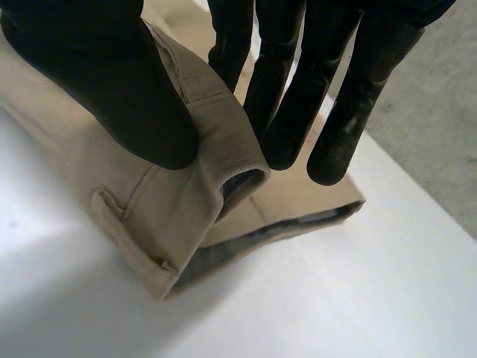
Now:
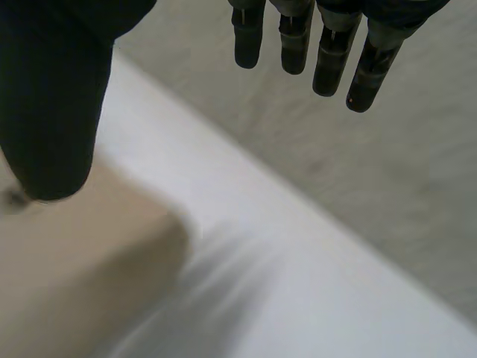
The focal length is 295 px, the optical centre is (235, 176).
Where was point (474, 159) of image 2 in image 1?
out of view
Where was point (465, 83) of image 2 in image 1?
out of view
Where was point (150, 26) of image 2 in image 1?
out of view
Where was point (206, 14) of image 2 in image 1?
out of view
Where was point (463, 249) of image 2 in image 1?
out of view
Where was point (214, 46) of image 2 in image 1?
out of view
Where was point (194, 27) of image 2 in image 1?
out of view
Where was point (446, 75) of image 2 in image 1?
out of view
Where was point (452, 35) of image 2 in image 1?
out of view
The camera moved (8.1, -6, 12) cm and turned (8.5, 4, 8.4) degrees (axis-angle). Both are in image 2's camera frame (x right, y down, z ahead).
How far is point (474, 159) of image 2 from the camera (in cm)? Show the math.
Same point in image 1: out of view, so can't triangulate
Depth ≈ 49.1 cm
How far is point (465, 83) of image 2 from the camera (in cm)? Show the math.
Same point in image 1: out of view, so can't triangulate
Depth ≈ 47.7 cm
